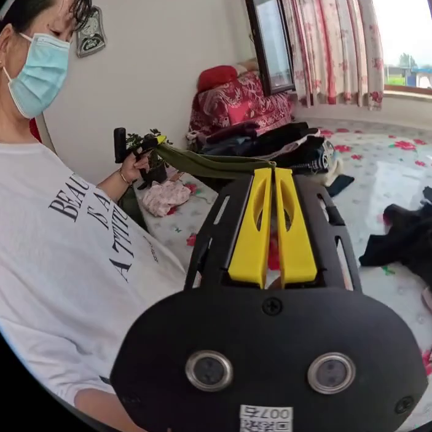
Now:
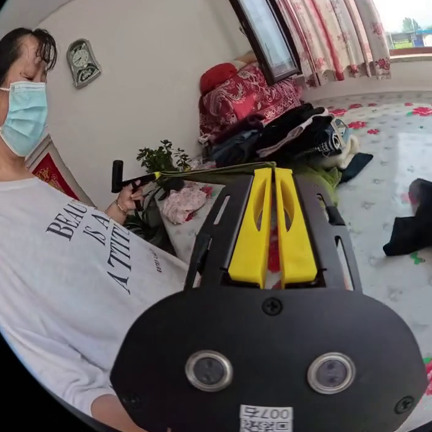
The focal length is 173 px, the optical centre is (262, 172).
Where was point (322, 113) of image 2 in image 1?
[315, 133]
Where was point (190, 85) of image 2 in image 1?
[188, 79]
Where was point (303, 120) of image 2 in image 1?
[300, 137]
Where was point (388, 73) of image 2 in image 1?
[378, 106]
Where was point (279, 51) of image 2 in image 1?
[280, 65]
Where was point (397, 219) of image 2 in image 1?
[371, 236]
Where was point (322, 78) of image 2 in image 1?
[316, 99]
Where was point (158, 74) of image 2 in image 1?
[161, 62]
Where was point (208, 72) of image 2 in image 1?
[209, 70]
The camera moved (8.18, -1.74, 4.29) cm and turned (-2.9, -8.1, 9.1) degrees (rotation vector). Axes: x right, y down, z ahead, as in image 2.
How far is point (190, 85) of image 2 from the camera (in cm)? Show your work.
Same point in image 1: (188, 79)
Lens distortion: too large to triangulate
Estimated depth ≈ 194.8 cm
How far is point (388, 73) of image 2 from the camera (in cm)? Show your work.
Same point in image 1: (378, 106)
Lens distortion: too large to triangulate
Estimated depth ≈ 139.7 cm
